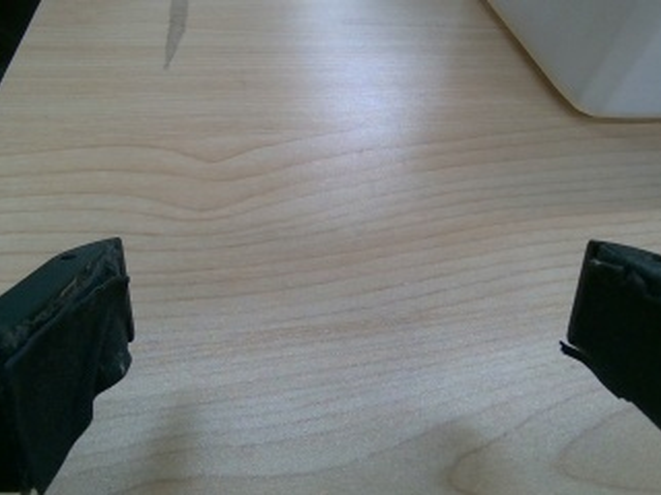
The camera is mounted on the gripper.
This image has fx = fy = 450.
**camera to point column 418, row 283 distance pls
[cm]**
I'd estimate 13.9 centimeters.

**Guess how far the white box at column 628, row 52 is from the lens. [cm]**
Close to 17.3 centimeters.

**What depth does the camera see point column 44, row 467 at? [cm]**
6.0 centimeters, roughly.

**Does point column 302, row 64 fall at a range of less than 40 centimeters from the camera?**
Yes

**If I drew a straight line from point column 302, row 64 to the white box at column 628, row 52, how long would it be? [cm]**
13.1 centimeters or so.

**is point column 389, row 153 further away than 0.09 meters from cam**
Yes

